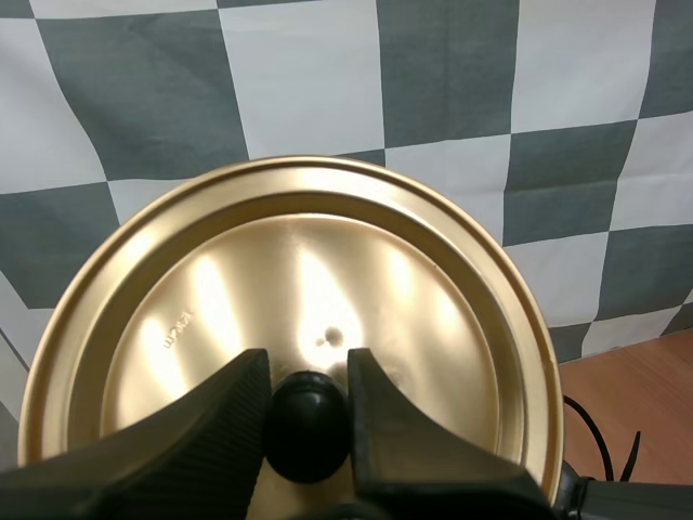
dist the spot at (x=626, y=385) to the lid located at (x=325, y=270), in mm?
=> Roughly 676 millimetres
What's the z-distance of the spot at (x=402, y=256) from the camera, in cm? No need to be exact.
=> Roughly 17 centimetres
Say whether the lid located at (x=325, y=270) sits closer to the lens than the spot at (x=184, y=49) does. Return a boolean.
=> True
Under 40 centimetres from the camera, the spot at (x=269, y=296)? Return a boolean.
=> True
